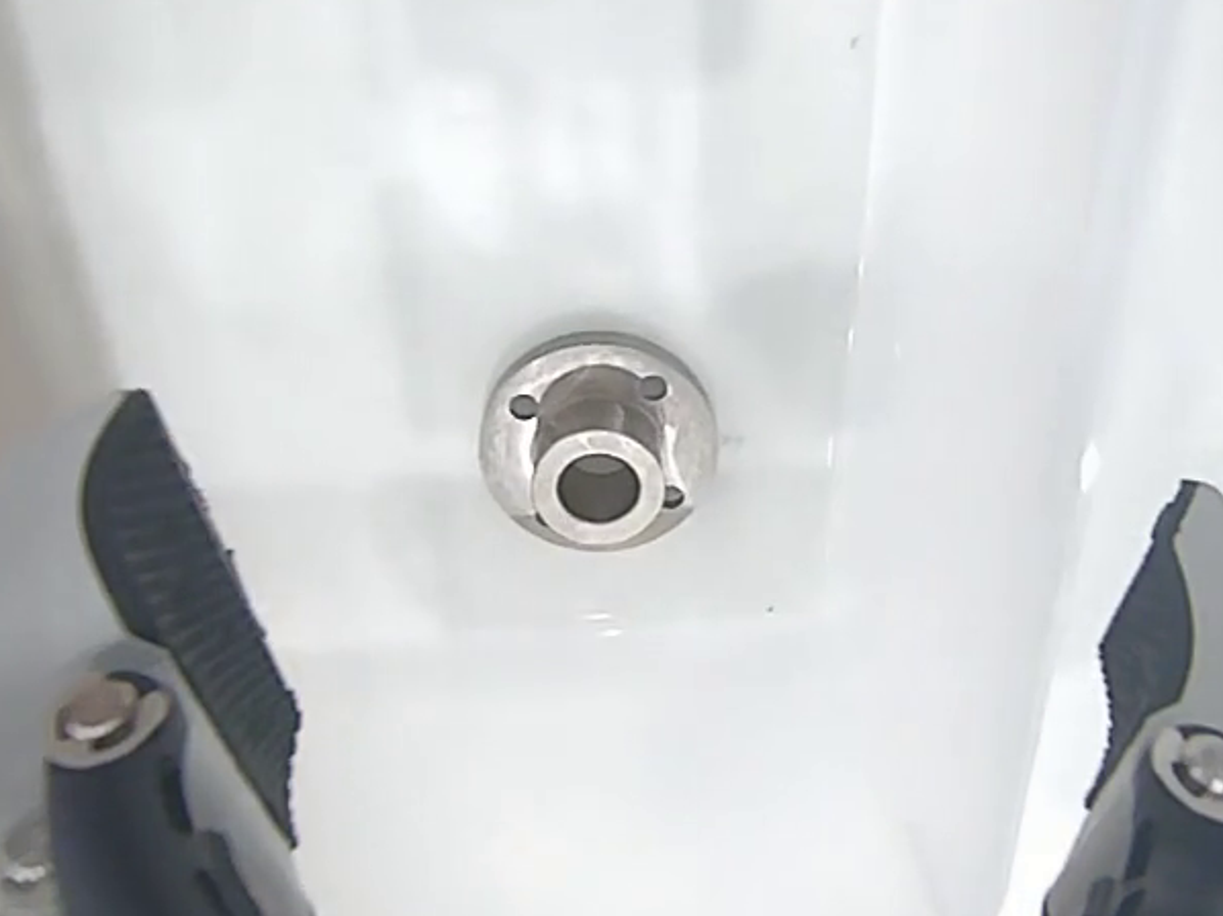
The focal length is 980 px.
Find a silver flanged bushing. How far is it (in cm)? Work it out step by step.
Location: (602, 432)
Opposite edges: (481, 441), (714, 441)
Size in the image = 714 − 481 = 233 px
Actual size ≈ 5.4 cm
Distance = focal length × actual size / size in the image = 980 × 5.4 / 233 = 22.7 cm
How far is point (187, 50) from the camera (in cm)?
19.1
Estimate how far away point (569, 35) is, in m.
0.195
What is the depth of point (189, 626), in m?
0.094
